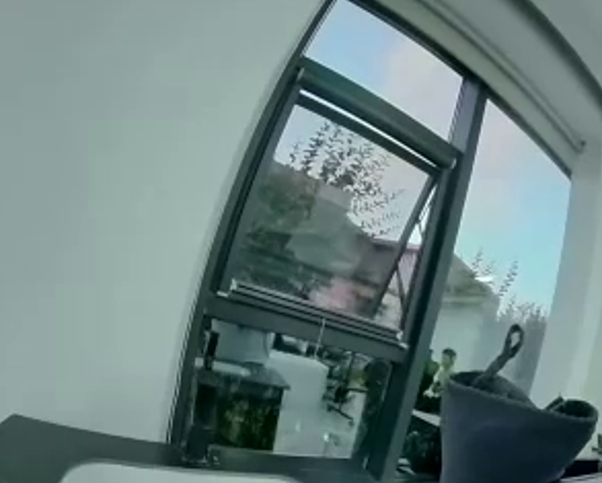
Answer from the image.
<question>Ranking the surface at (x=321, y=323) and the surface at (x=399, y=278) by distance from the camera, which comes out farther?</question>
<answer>The surface at (x=399, y=278).</answer>
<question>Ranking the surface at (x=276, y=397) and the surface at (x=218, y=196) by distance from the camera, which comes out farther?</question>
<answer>The surface at (x=276, y=397).</answer>
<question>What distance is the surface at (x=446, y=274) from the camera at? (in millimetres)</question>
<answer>About 1148 millimeters.</answer>
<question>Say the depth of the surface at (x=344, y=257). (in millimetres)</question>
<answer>About 1144 millimeters.</answer>
